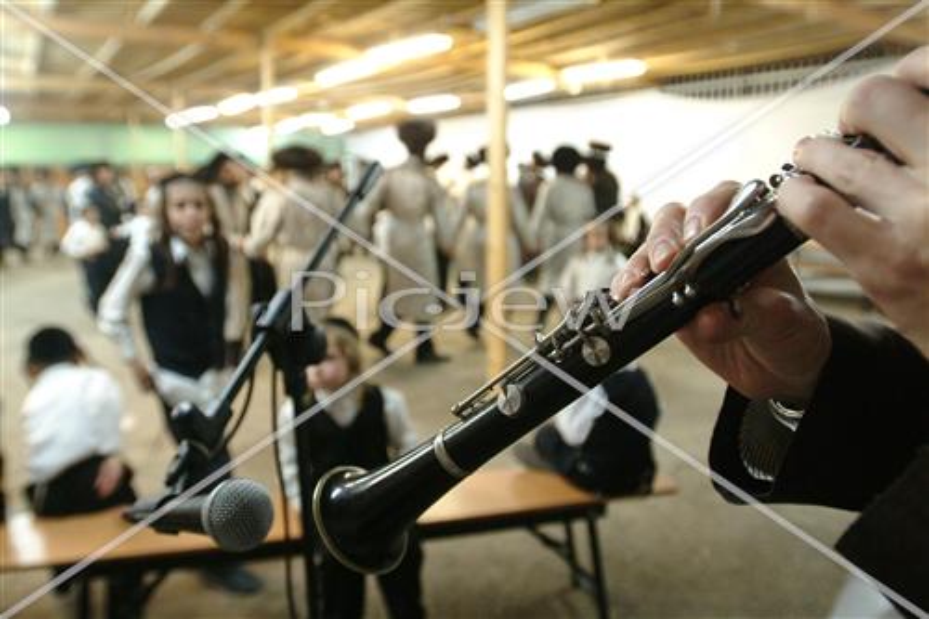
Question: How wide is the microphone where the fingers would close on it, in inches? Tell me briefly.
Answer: 1.8 inches

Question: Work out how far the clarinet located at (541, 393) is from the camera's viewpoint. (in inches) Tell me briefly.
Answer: Roughly 25.3 inches.

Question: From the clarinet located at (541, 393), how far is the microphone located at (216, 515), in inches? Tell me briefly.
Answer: 10.3 inches

